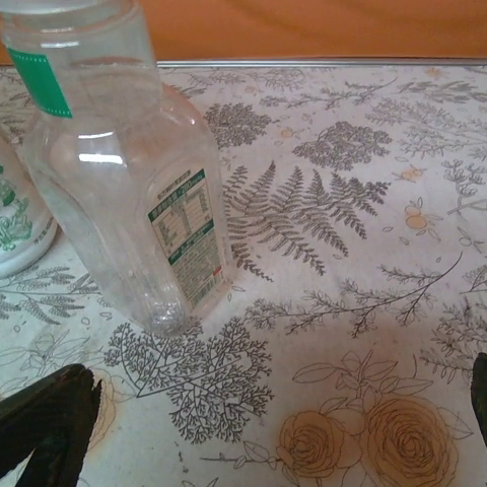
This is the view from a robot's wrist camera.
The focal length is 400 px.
How much do the fingers need to go left or right to get in line with the bottle at pixel 122,152? I need it in centimetres.
5.0 to the left
How far forward of the tool tip is the bottle at pixel 122,152, along the tool axis? I need it in centimetres.
5.2
How far above or below the gripper's pointing line does the bottle at pixel 122,152 sit in the in-hand camera? I need it in centimetres.
4.3 up
